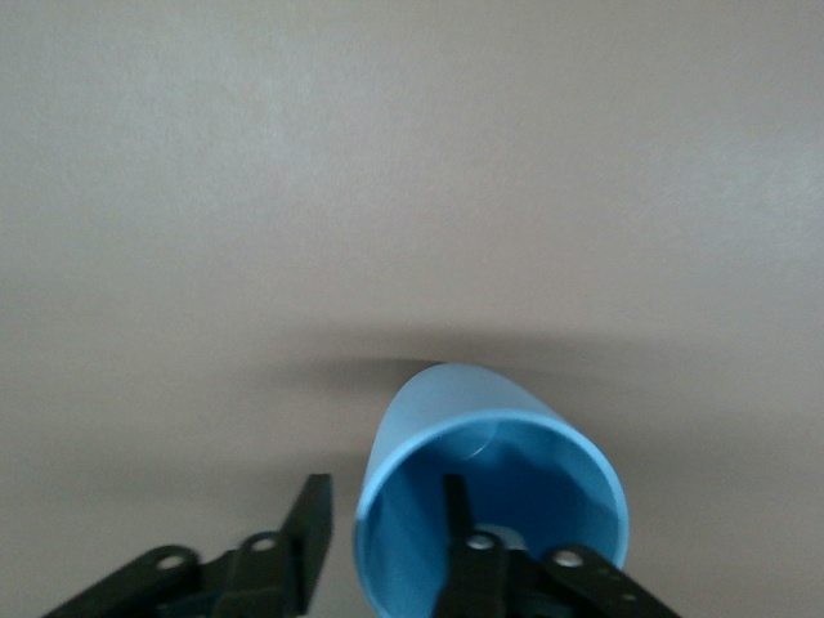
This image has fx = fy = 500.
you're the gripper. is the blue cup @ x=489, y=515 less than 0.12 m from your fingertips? Yes.
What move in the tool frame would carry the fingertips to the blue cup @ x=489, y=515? 0.041 m right / 0.025 m down / 0.040 m forward.
